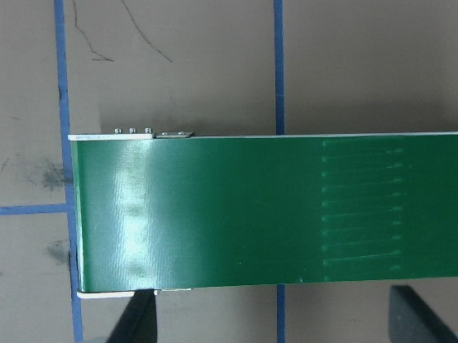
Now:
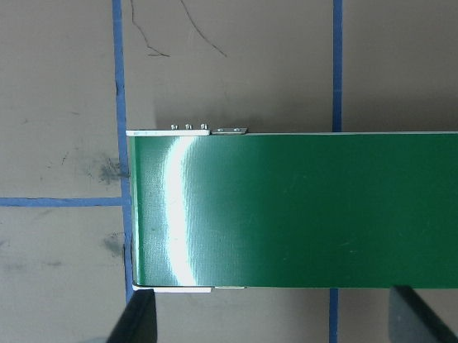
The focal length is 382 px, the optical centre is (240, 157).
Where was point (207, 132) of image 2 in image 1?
[151, 136]
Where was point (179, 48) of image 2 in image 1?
[124, 53]
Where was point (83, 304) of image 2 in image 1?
[26, 316]
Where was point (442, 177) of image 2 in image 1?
[375, 176]
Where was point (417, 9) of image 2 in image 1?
[352, 20]
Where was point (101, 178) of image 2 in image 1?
[44, 184]
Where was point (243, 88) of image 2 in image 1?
[189, 93]
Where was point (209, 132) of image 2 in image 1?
[153, 136]
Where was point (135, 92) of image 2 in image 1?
[79, 96]
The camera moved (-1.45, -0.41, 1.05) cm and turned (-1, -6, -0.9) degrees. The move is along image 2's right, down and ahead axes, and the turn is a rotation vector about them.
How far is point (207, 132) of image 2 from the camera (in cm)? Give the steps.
Match in image 1: (151, 136)
Lens distortion: small
Corrected for the turn = (151, 136) rotated by (1, 6, 0.9) degrees = (193, 129)
Disparity in x = 193 - 207 = -14 px
Pixels from centre = 193 - 240 = -47 px
Depth = (focal length × move right - pixels from centre × move ahead) / disparity = (382 × (-1.45) - (-47) × 1.05) / (-14) = (-553.9 - (-49.35)) / (-14) = -504.55 / (-14) = 36.0 cm
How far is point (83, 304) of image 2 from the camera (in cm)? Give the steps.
Match in image 1: (26, 316)
Lens distortion: small
Corrected for the turn = (26, 316) rotated by (1, 6, 0.9) degrees = (75, 298)
Disparity in x = 75 - 83 = -8 px, too small to triangulate
Estimated depth ≈ 46.3 cm
